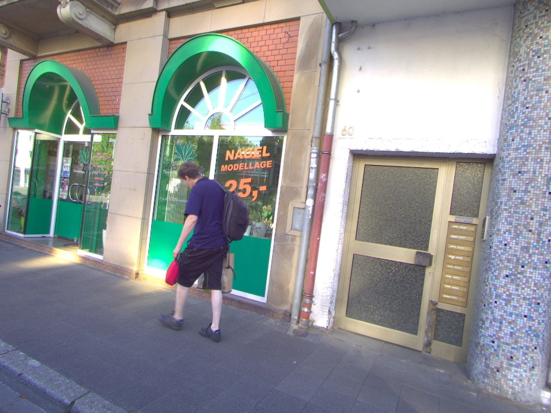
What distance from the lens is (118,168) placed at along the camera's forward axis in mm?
5740

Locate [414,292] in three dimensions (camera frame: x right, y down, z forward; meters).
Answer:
(1.64, 0.99, 4.08)

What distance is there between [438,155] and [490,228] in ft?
3.03

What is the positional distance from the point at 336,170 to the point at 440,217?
1.30 m

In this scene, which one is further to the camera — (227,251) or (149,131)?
(149,131)

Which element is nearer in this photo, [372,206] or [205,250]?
[205,250]

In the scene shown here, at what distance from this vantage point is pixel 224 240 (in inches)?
138

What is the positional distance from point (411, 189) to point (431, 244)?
2.18 ft

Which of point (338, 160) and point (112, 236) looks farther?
point (112, 236)

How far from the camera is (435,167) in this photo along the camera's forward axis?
13.4 ft

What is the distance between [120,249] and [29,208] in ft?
10.2

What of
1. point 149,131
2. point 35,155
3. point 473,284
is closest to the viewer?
point 473,284

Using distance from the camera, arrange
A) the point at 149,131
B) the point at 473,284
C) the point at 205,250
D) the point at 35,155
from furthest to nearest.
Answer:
the point at 35,155
the point at 149,131
the point at 473,284
the point at 205,250

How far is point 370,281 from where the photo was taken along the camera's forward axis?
14.2 feet

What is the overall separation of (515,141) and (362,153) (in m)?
1.55

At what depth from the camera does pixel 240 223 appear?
350cm

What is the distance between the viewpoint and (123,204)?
18.5ft

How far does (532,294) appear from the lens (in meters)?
3.08

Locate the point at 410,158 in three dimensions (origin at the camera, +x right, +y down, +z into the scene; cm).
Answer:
(163, -55, 423)

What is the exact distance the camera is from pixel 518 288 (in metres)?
3.15

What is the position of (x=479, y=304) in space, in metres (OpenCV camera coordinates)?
(2.14, 0.99, 3.68)

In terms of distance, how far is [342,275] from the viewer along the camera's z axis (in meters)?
4.43

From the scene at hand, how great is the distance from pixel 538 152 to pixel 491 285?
4.00 feet
